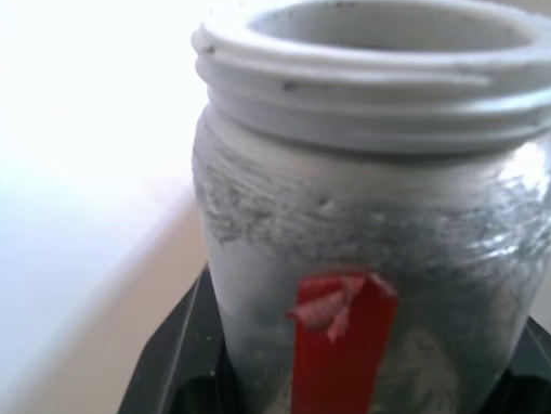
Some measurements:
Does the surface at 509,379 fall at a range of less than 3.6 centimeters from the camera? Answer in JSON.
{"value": false}
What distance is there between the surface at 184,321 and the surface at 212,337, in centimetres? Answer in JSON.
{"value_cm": 0.7}
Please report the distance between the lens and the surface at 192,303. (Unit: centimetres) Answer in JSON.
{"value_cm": 7.0}
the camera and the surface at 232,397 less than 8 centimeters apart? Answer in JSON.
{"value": true}
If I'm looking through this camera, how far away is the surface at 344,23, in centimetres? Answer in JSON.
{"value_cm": 6.5}
